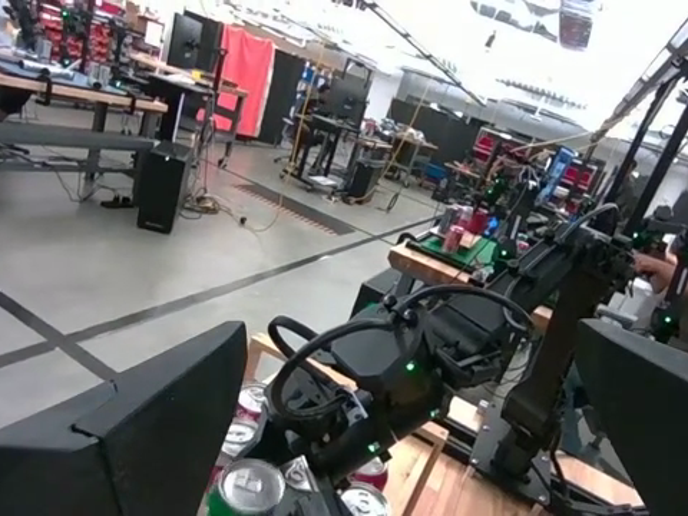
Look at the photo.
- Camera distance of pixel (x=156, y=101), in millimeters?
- 3642 millimeters
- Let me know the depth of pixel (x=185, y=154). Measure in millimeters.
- 3536 millimeters
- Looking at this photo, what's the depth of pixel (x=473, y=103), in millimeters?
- 5263 millimeters
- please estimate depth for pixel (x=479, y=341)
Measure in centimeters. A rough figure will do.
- 40 centimeters
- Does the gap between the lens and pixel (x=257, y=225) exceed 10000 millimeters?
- No
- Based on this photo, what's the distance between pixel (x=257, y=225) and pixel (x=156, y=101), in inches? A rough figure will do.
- 51 inches
